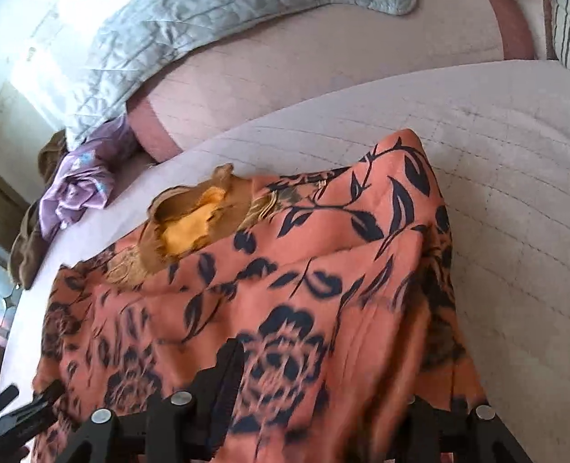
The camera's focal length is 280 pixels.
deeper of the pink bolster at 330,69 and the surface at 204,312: the pink bolster at 330,69
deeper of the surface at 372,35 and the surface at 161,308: the surface at 372,35
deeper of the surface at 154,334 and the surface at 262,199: the surface at 262,199
